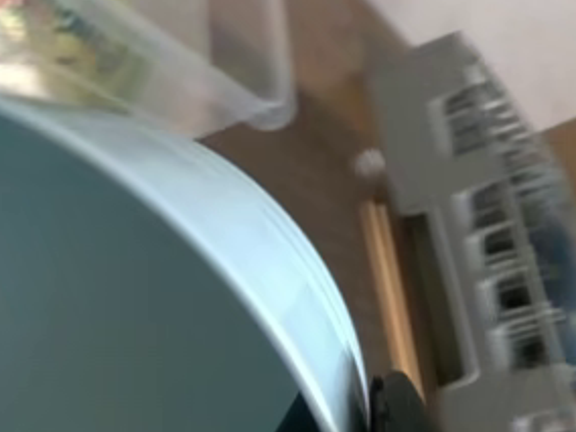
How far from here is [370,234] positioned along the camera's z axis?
52.1 centimetres

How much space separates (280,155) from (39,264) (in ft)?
1.044

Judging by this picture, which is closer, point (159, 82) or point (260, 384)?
point (260, 384)

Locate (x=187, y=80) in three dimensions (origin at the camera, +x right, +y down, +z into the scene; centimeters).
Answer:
(-3.1, -4.2, 20.7)

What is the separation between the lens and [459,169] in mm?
570

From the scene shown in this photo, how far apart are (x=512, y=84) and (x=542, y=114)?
0.163 meters

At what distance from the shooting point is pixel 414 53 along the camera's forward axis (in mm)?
625

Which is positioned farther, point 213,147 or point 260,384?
point 213,147

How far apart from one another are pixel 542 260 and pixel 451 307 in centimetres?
18.5

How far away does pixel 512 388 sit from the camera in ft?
1.649

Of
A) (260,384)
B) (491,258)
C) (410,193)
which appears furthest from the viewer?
(410,193)

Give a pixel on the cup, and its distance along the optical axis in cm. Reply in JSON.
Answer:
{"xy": [13, 315], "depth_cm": 13.6}

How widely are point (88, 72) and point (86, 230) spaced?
12.5 cm

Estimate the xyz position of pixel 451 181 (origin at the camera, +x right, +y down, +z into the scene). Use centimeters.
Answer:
(14.5, -3.1, 57.2)

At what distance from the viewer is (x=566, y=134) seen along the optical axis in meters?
1.154

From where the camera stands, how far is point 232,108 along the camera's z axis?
223mm

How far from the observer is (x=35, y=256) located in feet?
0.428

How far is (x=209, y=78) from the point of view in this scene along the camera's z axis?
0.208 metres
